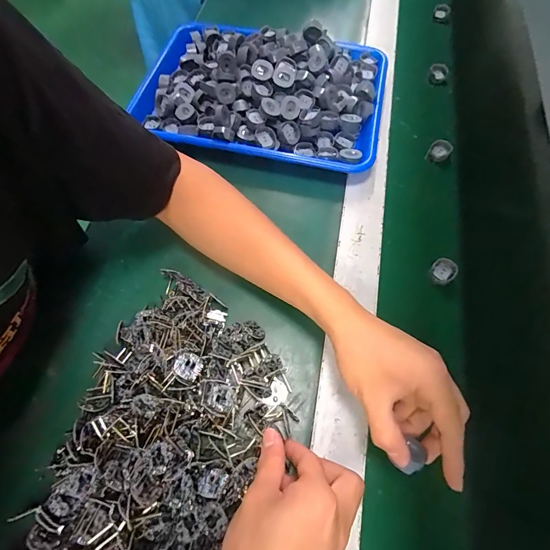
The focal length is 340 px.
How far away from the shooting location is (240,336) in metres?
0.34

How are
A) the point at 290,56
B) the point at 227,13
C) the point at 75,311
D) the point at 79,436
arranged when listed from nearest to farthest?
the point at 79,436
the point at 75,311
the point at 290,56
the point at 227,13

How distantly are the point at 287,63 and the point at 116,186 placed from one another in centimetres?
31.0

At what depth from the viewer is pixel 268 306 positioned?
1.214 ft

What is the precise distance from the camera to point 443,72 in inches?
21.46

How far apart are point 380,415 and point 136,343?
22.9cm

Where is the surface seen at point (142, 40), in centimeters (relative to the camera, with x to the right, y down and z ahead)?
(-38.1, -67.5, 98.6)

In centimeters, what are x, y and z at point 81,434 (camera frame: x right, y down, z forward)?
(-16.5, 13.6, 29.5)

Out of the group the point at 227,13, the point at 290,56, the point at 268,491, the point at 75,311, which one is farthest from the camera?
the point at 227,13

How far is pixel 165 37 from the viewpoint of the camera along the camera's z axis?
2.992 ft

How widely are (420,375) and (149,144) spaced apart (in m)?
0.29

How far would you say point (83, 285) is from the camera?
14.63 inches

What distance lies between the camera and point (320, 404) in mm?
325

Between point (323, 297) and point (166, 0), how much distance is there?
2.877 ft

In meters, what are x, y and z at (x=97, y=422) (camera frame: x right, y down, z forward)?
(-0.155, 0.129, 0.301)

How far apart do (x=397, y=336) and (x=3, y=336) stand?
313 millimetres

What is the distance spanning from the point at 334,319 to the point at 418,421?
11.3cm

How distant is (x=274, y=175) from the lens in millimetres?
456

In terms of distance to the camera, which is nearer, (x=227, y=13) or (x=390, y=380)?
(x=390, y=380)

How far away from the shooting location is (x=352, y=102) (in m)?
0.47

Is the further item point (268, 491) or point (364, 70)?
point (364, 70)

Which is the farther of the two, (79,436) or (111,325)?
(111,325)

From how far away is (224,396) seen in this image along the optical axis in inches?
12.11
